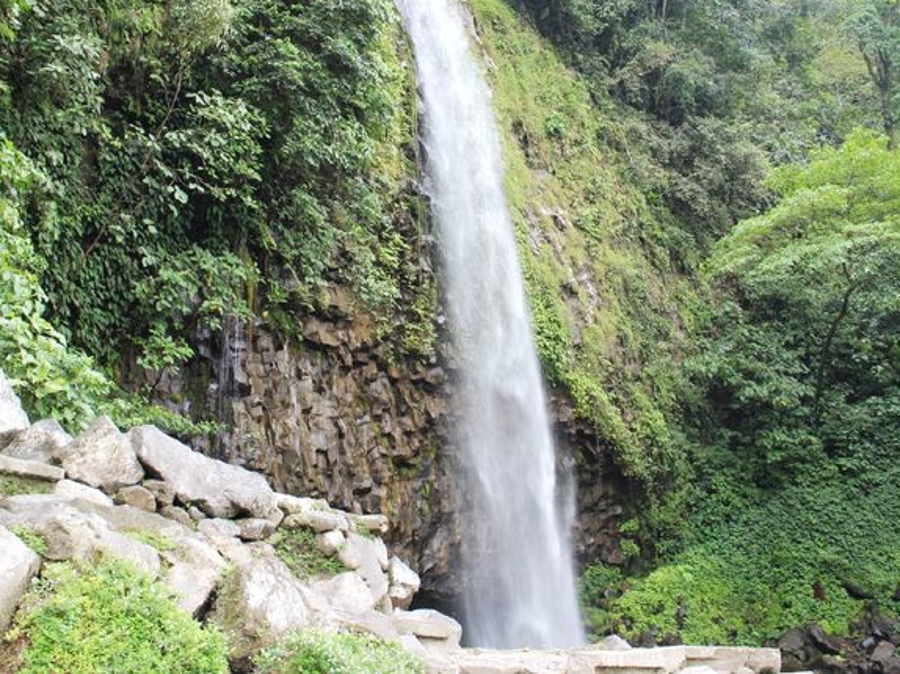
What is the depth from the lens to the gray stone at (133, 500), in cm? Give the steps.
Edge pixels: (116, 493), (157, 505)
Real size parallel to the image plane ≈ 20.3 cm
Size in pixels = sqrt((157 - 116)^2 + (505 - 493)^2) = 43 px
Focal length ≈ 860 px
Distance from the camera = focal length * real size / size in pixels = 860 * 20.3 / 43 = 406.0 cm
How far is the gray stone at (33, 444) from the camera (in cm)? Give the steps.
Edge pixels: (10, 442), (71, 441)
Real size parallel to the image plane ≈ 28.0 cm
Size in pixels = sqrt((71 - 10)^2 + (442 - 441)^2) = 61 px
Distance from the camera = focal length * real size / size in pixels = 860 * 28.0 / 61 = 394.8 cm
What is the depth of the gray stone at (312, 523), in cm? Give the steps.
Edge pixels: (283, 523), (349, 524)
Real size parallel to the image plane ≈ 38.1 cm
Size in pixels = sqrt((349 - 283)^2 + (524 - 523)^2) = 66 px
Distance from the camera = focal length * real size / size in pixels = 860 * 38.1 / 66 = 496.5 cm
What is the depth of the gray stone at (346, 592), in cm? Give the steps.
Edge pixels: (311, 589), (370, 589)
Real size parallel to the image plane ≈ 32.4 cm
Size in pixels = 370 - 311 = 59 px
Distance from the camera = focal length * real size / size in pixels = 860 * 32.4 / 59 = 472.3 cm
